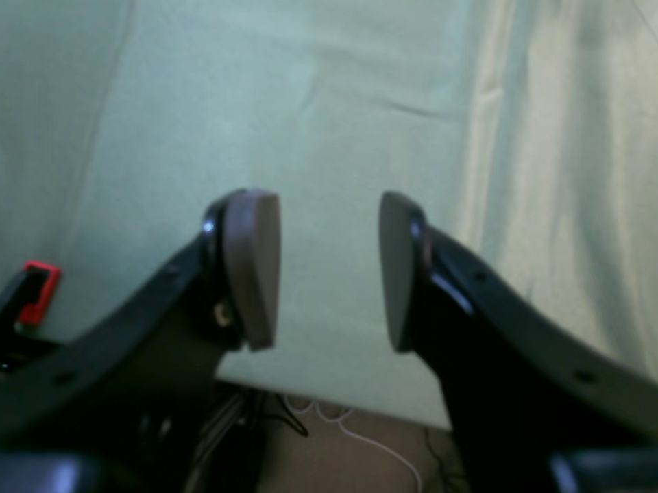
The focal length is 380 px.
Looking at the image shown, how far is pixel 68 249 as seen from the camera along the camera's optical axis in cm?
20.8

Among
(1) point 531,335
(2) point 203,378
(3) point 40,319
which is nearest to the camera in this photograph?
(1) point 531,335

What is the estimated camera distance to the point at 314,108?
226 mm

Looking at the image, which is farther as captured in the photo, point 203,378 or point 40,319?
point 40,319

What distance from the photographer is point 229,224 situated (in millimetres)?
83

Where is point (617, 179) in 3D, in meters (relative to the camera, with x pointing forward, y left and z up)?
(0.228, -0.175, 0.041)

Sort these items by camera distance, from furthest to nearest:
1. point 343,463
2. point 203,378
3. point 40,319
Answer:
point 343,463
point 40,319
point 203,378

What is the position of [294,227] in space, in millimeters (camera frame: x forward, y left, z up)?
(215, 20, 11)

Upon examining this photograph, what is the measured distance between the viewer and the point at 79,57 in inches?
8.83

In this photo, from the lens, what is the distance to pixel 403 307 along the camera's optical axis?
0.090m

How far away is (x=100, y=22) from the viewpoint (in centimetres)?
22.8

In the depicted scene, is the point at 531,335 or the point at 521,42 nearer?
the point at 531,335

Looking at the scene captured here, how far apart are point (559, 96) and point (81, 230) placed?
296 millimetres

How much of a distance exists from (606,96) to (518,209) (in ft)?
0.319

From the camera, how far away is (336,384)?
0.665 feet

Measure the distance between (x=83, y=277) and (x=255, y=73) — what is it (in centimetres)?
15.4

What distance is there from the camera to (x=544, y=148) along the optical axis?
228mm

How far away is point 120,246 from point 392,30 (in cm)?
20.9

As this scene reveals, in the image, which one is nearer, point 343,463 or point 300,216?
point 300,216

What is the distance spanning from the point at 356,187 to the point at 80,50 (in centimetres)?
18.6

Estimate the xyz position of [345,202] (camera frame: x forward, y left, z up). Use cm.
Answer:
(21.8, -0.9, 2.6)

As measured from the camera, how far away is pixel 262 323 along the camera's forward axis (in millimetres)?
89

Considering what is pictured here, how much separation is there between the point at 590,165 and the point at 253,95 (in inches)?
8.22
